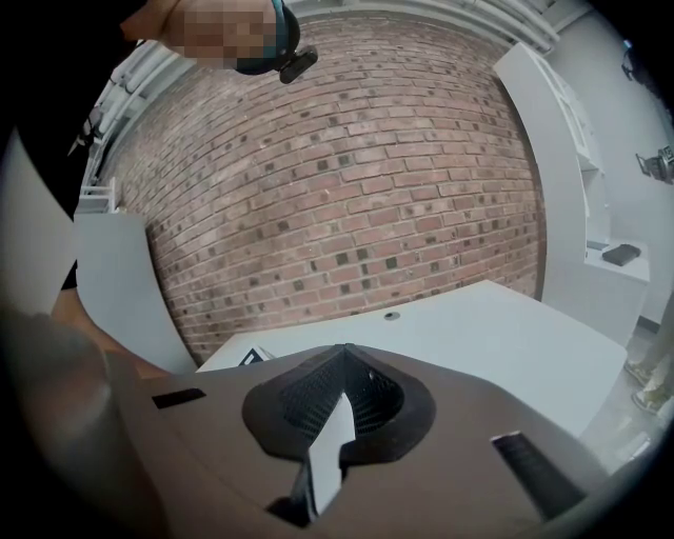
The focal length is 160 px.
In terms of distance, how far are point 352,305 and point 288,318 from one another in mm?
278

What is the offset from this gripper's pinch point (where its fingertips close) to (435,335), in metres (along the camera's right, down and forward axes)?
(0.257, 0.128, 0.276)

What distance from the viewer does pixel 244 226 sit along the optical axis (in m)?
0.557

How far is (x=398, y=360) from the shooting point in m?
0.081

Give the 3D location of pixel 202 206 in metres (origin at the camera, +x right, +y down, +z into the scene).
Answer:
(-0.617, -0.273, 0.536)

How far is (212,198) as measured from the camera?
1.735 feet

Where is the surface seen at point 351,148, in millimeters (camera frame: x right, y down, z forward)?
(26, -435, 496)

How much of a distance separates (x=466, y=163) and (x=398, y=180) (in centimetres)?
33.2

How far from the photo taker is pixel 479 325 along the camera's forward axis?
1.145 feet

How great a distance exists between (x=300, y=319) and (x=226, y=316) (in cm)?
37.7

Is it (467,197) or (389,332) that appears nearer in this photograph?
(389,332)

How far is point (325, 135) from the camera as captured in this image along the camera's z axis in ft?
1.587

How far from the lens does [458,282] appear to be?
0.599 m

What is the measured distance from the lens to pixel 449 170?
0.504 m

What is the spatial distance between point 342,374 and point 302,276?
52.7 centimetres

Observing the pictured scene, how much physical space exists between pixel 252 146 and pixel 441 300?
949 mm

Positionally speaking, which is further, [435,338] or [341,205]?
[341,205]

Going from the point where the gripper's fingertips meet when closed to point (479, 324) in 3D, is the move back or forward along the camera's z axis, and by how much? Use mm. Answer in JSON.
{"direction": "forward", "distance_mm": 246}

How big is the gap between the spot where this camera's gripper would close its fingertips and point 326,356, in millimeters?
18

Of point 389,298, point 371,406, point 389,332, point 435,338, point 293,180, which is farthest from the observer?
point 389,298

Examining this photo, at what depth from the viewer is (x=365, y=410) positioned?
0.076 metres

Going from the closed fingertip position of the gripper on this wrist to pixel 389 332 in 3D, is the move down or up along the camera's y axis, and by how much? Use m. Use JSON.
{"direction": "down", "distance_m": 0.140}

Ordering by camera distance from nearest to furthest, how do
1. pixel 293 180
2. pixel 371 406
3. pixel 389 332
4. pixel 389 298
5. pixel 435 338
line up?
pixel 371 406
pixel 435 338
pixel 389 332
pixel 293 180
pixel 389 298

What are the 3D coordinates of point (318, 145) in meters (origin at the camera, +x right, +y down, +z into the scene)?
(-0.092, -0.451, 0.493)

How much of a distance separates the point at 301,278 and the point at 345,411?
0.458 meters

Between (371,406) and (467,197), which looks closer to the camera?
(371,406)

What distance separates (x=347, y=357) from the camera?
0.316 feet
